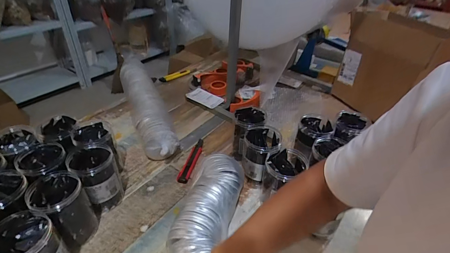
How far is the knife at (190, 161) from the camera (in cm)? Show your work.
Opposite edges: (202, 139), (180, 183)
Physical size across the view: about 14.7 cm
Size in the image = sqrt((202 - 180)^2 + (183 - 139)^2) = 49 px
Focal length: about 260 px
Depth = focal length * physical size / size in the image = 260 * 14.7 / 49 = 78.0 cm
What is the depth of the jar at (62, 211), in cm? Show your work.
Opposite edges: (36, 180), (95, 233)
Physical size across the view: about 16.9 cm
Size in the image = sqrt((95 - 36)^2 + (233 - 180)^2) = 79 px
Depth = focal length * physical size / size in the image = 260 * 16.9 / 79 = 55.6 cm
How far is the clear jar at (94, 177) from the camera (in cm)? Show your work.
Opposite edges: (76, 146), (117, 204)
Physical size across the view: about 17.2 cm
Size in the image = sqrt((117 - 76)^2 + (204 - 146)^2) = 71 px
Depth = focal length * physical size / size in the image = 260 * 17.2 / 71 = 63.0 cm
